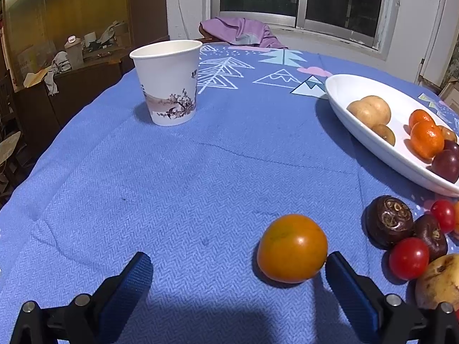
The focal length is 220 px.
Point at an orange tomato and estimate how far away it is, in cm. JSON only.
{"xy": [292, 248], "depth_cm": 10.0}
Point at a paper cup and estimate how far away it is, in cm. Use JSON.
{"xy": [166, 80], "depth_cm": 17.6}
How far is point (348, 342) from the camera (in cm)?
9.3
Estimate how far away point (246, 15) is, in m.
1.038
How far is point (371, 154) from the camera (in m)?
0.199
